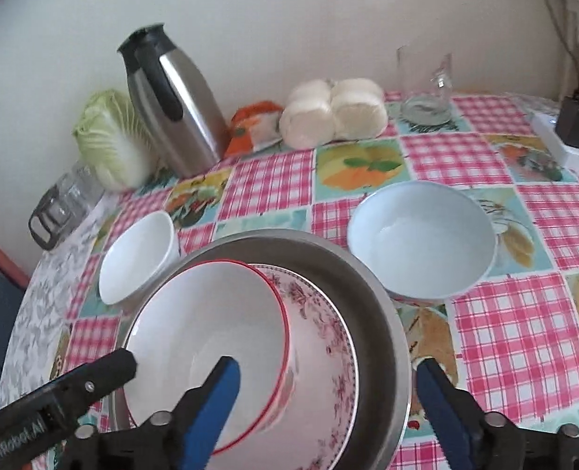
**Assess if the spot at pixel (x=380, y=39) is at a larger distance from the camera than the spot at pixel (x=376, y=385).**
Yep.

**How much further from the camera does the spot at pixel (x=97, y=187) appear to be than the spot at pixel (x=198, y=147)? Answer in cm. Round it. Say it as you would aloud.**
Eleven centimetres.

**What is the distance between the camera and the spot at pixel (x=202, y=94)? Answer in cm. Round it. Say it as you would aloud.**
Forty-one centimetres.

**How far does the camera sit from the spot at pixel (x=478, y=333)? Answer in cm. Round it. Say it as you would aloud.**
Eighteen centimetres.

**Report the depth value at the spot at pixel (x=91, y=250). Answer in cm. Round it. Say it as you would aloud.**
Forty-five centimetres.

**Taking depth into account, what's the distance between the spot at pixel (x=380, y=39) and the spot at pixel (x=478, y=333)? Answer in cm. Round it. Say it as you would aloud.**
Fifty-two centimetres.

